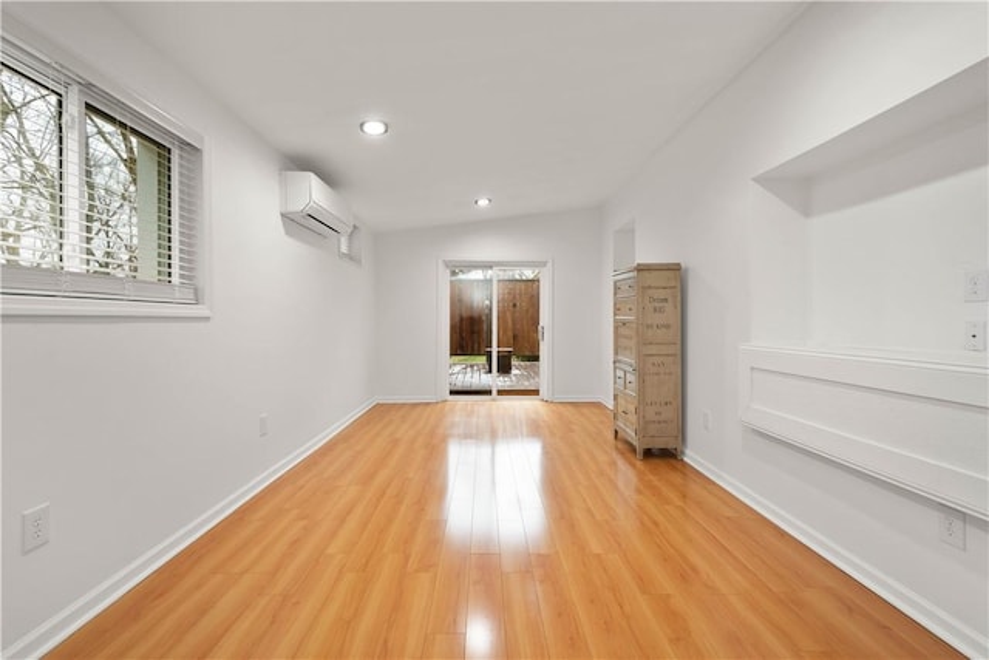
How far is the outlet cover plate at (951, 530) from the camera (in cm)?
142.6
